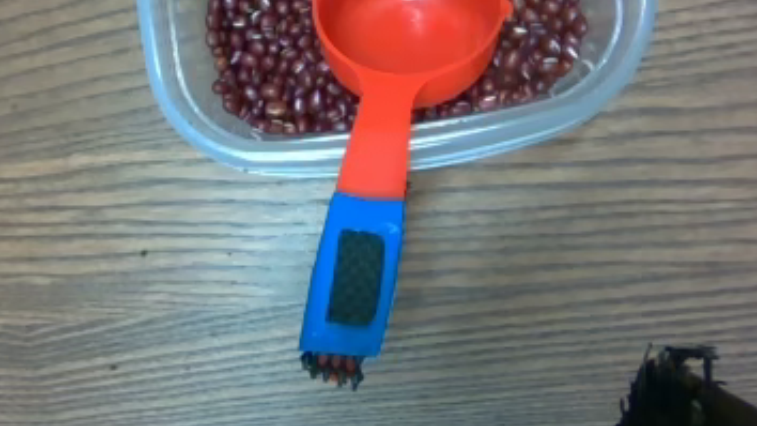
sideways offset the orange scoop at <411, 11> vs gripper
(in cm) right by 4.2
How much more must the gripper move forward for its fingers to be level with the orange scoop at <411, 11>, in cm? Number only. 18.3
